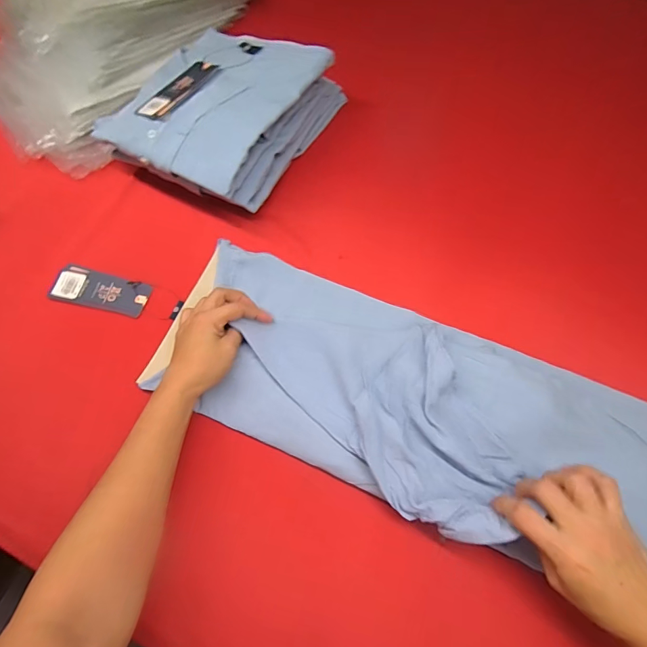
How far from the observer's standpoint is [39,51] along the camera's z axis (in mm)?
573

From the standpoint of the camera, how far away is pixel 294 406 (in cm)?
40.9

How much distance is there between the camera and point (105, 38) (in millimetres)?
610

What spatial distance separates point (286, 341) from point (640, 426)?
1.265ft

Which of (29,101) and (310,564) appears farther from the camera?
(29,101)

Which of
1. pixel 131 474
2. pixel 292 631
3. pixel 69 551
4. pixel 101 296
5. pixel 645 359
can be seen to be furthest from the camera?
pixel 645 359

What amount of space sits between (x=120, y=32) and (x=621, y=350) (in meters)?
0.87

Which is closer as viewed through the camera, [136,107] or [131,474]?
[131,474]

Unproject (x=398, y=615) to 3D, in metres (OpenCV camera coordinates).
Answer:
(0.071, 0.277, 0.365)

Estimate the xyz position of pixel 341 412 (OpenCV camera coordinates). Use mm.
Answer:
(18, 92, 400)

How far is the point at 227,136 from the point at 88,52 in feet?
1.13

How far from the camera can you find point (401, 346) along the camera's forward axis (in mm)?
428

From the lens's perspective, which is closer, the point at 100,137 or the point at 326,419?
the point at 326,419

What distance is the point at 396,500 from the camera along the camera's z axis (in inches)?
14.11

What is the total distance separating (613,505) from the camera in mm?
320

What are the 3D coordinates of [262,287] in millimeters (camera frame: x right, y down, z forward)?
(-75, -44, 476)

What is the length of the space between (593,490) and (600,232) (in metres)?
0.41

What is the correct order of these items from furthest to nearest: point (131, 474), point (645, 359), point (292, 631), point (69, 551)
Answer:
point (645, 359) → point (292, 631) → point (131, 474) → point (69, 551)

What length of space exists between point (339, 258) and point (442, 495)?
0.985 feet

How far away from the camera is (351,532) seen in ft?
1.30

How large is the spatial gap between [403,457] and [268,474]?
14.6 cm

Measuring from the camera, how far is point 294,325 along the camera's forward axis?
0.45 m

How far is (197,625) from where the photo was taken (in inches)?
13.32
